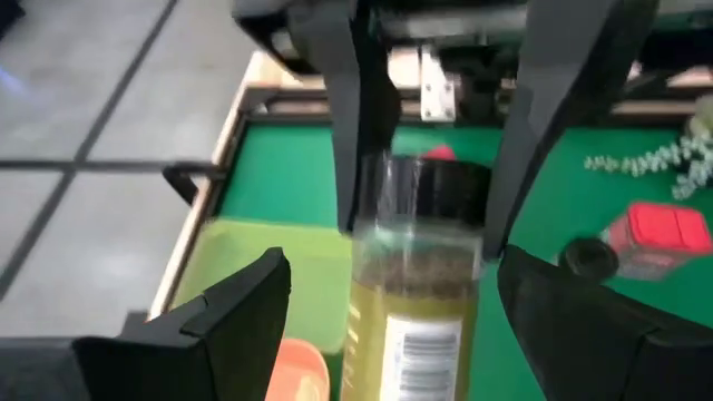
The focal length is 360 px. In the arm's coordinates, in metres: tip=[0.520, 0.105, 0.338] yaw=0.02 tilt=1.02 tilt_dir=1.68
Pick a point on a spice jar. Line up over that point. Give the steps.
Spice jar: pixel (417, 241)
Spot straight below the gripper: (393, 267)
Gap right in the picture ≈ 0.007 m
Gap up in the picture ≈ 0.003 m
Picture right, in the arm's axes = (cos(yaw), sin(yaw)) = (cos(0.02), sin(0.02)) = (1.000, 0.020)
Picture up, in the arm's axes = (-sin(yaw), cos(yaw)) = (-0.020, 1.000)
Move = gap right × picture right + gap up × picture up = 0.007 × (1.000, 0.020) + 0.003 × (-0.020, 1.000) = (0.007, 0.003) m
Goal = tip + move = (0.520, 0.105) + (0.007, 0.003) = (0.527, 0.108) m
Distance to move = √(0.007² + 0.003²) = 0.008 m
Lined up to begin with (within 0.02 m)? 0.008 < 0.02, so yes
